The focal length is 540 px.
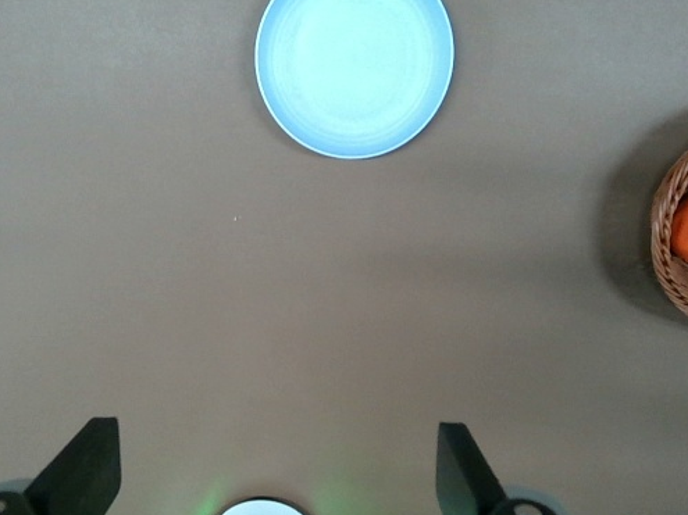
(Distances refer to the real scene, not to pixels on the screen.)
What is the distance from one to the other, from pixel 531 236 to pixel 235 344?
37.1 cm

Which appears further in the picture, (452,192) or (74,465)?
(452,192)

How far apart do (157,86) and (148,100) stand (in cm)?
1.8

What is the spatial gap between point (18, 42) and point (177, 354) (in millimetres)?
391

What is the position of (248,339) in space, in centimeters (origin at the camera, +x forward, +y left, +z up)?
(65.4, 11.8, -10.0)

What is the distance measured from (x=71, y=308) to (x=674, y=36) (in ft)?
2.40

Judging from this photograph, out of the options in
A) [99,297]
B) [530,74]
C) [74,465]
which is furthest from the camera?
[99,297]

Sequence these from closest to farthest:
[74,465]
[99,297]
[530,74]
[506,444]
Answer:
[74,465] → [530,74] → [99,297] → [506,444]

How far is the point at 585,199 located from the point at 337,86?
0.995ft

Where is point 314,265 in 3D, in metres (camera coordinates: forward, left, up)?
(0.627, 0.035, -0.009)

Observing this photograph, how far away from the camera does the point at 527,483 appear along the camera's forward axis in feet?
2.39

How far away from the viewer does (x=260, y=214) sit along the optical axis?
1.990 feet

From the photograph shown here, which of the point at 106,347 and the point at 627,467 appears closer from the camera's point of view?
the point at 106,347

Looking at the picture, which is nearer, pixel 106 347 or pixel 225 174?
pixel 225 174

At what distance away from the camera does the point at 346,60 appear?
0.55 meters

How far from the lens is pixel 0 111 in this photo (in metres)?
0.56

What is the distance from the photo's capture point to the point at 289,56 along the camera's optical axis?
549 mm

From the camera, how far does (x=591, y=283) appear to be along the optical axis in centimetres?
64.4

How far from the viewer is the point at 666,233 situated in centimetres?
56.1

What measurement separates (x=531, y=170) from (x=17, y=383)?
0.68m

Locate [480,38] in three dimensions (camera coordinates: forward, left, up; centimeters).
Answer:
(55.7, -13.9, 22.6)

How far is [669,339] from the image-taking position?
0.67 metres

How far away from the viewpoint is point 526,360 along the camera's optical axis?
67.2 cm
